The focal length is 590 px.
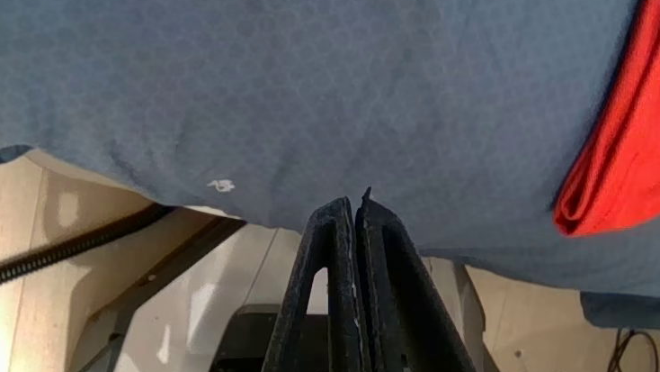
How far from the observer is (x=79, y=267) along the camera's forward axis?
2.255ft

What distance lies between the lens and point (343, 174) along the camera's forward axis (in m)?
0.29

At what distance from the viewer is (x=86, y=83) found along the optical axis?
0.21 metres

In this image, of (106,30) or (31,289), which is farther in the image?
(31,289)

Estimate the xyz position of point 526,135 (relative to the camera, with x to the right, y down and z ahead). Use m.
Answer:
(0.095, -0.024, 0.293)

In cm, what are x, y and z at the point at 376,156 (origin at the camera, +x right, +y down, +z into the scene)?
(2.1, -1.3, 27.8)

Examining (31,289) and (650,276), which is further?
(31,289)

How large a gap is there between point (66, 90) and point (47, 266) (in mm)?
530

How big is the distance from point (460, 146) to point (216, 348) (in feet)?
1.13

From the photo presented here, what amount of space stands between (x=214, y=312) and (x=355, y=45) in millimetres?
361

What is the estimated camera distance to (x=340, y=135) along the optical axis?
26.3 cm

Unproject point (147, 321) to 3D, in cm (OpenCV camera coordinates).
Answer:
(-16.5, 12.2, 50.9)

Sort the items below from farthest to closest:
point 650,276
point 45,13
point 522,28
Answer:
point 650,276, point 522,28, point 45,13

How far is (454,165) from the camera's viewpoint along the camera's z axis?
29.2cm

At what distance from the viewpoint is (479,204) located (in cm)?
32.2

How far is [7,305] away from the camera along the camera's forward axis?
0.65 meters

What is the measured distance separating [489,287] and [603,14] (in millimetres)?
756

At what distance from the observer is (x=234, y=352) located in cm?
54.9

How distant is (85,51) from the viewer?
203 mm

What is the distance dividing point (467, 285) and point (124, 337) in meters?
0.39

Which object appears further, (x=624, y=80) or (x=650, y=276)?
(x=650, y=276)

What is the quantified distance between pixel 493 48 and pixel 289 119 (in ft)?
0.31

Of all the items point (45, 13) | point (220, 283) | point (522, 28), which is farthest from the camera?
point (220, 283)
